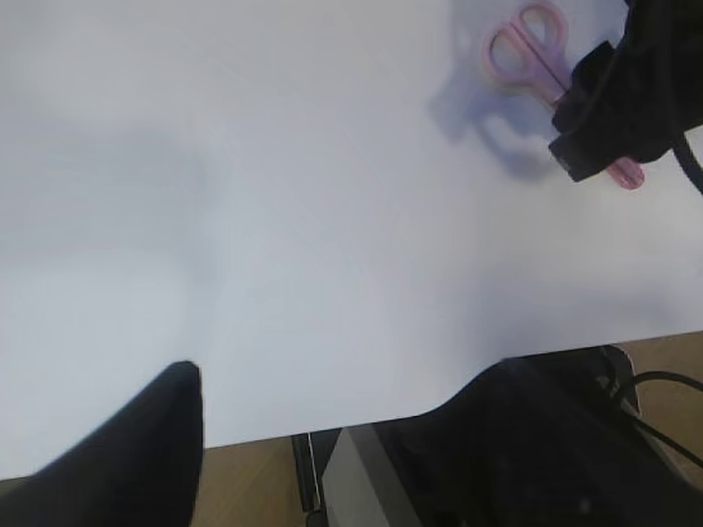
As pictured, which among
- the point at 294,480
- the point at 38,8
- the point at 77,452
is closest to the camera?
the point at 77,452

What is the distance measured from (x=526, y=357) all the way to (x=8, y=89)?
1.050 ft

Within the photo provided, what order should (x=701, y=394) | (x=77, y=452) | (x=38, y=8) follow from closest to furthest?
(x=77, y=452) → (x=38, y=8) → (x=701, y=394)

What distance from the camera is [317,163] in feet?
1.140

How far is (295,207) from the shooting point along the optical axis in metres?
0.347

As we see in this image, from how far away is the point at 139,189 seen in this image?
1.104 feet

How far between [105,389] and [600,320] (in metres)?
0.280

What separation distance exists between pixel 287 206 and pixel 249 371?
3.70 inches

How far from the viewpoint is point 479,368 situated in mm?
363

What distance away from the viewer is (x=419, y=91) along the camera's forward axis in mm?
353

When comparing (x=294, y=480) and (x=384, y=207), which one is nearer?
(x=384, y=207)

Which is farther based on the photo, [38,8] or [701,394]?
[701,394]

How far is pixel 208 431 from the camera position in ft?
1.137

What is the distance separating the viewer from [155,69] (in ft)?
1.099

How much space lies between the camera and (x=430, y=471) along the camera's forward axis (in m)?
0.740

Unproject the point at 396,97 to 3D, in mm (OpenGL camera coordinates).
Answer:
(25, 94, -351)

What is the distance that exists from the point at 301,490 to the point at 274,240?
2.387 ft

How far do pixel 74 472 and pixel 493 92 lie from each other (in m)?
0.325

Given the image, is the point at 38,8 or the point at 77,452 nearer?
the point at 77,452

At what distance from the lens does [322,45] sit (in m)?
0.345

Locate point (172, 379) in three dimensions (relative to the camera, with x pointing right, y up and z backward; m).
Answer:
(-0.031, -0.020, -0.108)

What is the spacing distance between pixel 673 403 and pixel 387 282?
1144 mm

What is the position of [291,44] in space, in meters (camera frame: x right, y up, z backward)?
(-0.033, 0.122, -0.343)
